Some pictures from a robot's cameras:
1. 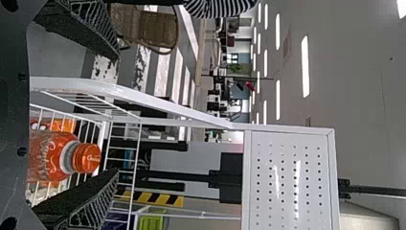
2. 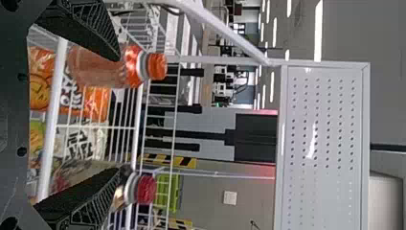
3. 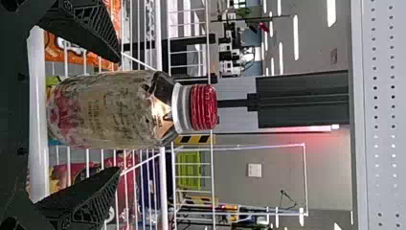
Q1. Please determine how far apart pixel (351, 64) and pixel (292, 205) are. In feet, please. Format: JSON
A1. {"answer_ft": 5.8}

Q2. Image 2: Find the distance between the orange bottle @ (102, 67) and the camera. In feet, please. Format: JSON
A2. {"answer_ft": 0.9}

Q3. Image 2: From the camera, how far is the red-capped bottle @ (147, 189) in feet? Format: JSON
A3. {"answer_ft": 0.9}

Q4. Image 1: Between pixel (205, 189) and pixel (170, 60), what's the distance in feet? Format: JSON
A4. {"answer_ft": 9.0}

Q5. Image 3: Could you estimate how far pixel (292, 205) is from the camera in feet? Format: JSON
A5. {"answer_ft": 5.9}

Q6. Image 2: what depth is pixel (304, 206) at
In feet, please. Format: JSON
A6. {"answer_ft": 1.5}

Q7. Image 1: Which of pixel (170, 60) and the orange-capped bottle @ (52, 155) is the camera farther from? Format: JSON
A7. {"answer": "pixel (170, 60)"}

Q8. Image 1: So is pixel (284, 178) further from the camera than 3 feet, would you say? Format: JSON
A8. {"answer": false}

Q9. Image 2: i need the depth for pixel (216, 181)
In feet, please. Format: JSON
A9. {"answer_ft": 6.8}

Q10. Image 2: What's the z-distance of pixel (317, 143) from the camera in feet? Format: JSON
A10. {"answer_ft": 1.5}

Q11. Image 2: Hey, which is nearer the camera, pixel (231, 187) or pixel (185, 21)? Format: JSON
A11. {"answer": "pixel (231, 187)"}

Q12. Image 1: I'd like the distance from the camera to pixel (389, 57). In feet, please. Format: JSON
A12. {"answer_ft": 6.9}

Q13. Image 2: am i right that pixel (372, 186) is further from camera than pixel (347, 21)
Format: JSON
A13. {"answer": false}

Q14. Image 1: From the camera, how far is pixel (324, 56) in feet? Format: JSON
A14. {"answer_ft": 11.4}

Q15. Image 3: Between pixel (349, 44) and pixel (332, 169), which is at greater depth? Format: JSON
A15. {"answer": "pixel (332, 169)"}

